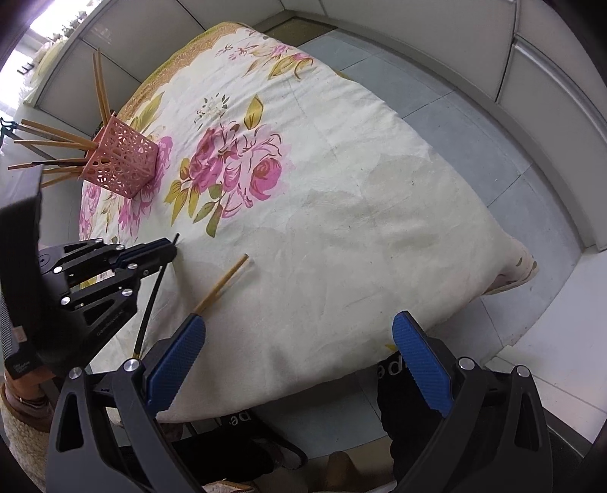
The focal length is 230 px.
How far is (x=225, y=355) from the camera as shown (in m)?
0.17

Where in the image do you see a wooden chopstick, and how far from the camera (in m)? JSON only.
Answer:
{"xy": [224, 283], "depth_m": 0.182}

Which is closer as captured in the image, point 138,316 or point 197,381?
point 197,381

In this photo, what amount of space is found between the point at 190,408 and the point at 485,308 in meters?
0.52

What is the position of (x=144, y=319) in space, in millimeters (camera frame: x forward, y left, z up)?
(211, 173, -77)

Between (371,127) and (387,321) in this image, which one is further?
(371,127)

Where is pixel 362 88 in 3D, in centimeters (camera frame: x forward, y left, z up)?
(17.5, -5.9, 15.1)

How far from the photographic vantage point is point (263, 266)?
0.566ft

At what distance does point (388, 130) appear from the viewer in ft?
0.51

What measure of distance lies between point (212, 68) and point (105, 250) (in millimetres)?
350

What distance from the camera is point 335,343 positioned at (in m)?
0.14

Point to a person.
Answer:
[410,409]

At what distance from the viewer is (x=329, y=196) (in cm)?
16.3

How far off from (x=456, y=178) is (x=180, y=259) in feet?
0.81

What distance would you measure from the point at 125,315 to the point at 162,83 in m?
0.55

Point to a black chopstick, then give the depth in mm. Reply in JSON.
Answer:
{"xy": [151, 299], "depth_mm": 209}

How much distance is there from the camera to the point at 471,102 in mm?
412

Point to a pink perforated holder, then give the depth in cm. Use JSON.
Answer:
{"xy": [123, 164], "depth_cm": 22.4}

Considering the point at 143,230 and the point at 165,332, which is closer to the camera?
the point at 165,332

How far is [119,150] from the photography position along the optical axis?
21.0 centimetres

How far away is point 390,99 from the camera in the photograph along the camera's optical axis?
1.656ft
